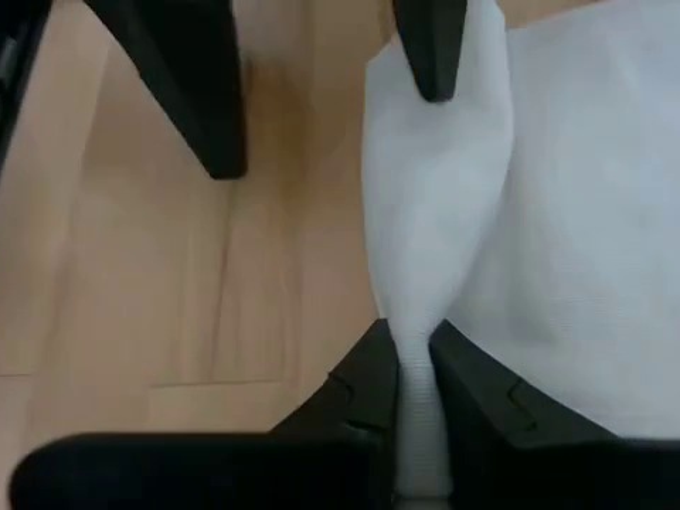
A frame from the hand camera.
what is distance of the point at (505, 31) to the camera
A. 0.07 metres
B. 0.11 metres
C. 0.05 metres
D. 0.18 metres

B.

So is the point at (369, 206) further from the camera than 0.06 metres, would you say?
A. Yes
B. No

A.

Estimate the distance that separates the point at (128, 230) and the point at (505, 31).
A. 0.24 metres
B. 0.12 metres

B.

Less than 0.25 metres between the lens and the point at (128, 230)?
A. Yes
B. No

A.

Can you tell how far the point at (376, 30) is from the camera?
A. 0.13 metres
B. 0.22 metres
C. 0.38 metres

A.

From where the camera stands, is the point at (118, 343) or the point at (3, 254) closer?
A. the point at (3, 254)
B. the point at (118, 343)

B.

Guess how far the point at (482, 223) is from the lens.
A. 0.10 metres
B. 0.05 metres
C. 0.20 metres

A.

